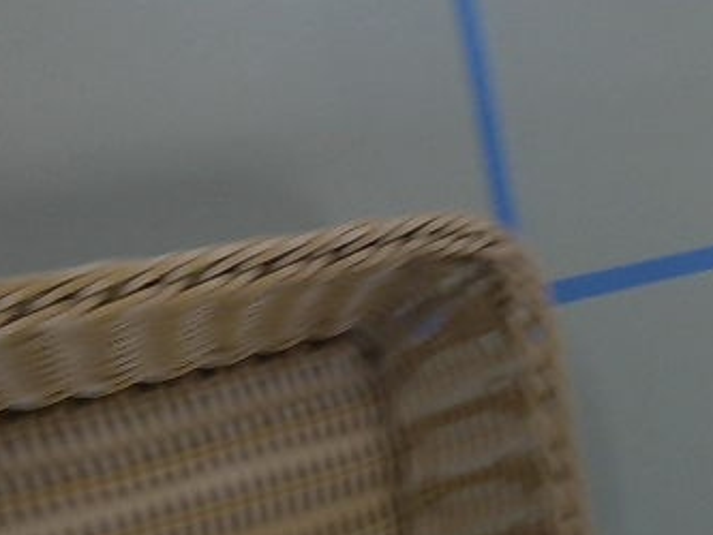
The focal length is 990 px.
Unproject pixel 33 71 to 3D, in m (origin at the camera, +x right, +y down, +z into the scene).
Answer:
(-0.113, -0.068, 0.351)

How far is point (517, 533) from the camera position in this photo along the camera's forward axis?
1.086 ft

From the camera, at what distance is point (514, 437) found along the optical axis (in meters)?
0.331

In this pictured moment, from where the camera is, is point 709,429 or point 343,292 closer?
point 343,292

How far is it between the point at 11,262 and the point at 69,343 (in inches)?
2.72

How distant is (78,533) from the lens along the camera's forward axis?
0.320m

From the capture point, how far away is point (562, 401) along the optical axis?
0.331 m

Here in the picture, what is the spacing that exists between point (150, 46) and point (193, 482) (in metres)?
0.158

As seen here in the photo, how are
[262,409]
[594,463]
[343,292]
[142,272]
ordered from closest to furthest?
[142,272] < [343,292] < [262,409] < [594,463]

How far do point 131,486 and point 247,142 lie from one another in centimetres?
13.3

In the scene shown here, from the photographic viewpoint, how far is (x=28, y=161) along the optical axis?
13.64 inches

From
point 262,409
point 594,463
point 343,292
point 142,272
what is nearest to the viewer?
point 142,272

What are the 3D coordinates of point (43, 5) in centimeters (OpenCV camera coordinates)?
(-11.0, -9.2, 35.5)

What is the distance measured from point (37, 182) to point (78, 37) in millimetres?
55

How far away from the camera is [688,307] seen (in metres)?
0.435

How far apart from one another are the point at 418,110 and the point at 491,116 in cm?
3.3

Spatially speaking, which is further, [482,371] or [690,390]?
[690,390]

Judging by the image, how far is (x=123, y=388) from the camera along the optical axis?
0.331 meters

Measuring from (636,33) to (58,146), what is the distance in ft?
0.829

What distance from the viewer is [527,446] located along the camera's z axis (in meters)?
0.326

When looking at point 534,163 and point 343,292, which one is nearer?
point 343,292

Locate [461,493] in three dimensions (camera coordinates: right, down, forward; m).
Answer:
(0.037, 0.081, 0.350)

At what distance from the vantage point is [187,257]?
0.290 m
